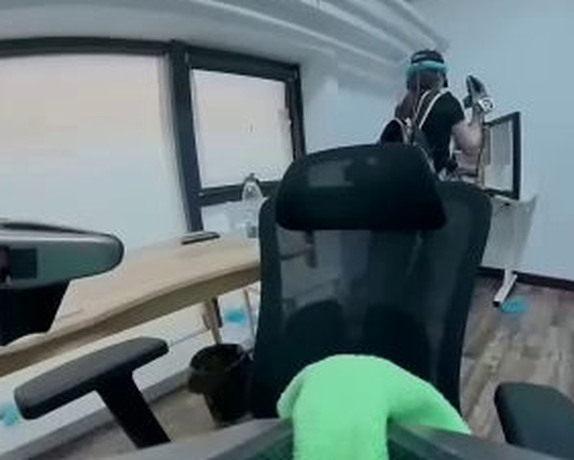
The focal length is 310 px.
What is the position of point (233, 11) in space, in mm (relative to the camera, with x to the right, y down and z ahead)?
(-345, -1282, 1654)

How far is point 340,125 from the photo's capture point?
2404 mm

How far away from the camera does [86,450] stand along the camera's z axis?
104.7 cm

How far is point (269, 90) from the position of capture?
2.284 meters

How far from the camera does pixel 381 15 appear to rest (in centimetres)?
199.8

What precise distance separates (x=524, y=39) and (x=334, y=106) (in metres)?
1.704

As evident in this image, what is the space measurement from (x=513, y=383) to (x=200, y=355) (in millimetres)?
1303

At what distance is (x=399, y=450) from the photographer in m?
0.074

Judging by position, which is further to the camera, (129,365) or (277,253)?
(277,253)

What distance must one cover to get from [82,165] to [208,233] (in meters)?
0.816

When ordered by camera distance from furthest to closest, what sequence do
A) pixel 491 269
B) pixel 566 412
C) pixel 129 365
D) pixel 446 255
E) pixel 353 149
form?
pixel 491 269 > pixel 353 149 > pixel 446 255 > pixel 129 365 > pixel 566 412

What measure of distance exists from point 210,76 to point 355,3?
1.073 metres

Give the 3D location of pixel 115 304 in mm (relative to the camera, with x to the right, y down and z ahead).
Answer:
(-390, 157, 648)

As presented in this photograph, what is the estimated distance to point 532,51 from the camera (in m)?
1.874

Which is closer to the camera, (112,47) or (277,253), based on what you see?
(277,253)

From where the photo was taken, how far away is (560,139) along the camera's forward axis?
182.9 cm

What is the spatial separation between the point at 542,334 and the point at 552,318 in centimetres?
29.0

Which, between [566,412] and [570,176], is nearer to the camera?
[566,412]

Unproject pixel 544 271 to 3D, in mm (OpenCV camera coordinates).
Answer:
(2198, 308, 2069)

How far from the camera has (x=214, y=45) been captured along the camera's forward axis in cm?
190.5

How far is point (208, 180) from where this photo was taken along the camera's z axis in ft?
6.618

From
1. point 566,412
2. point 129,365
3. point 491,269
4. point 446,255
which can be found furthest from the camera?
point 491,269

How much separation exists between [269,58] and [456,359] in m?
2.355
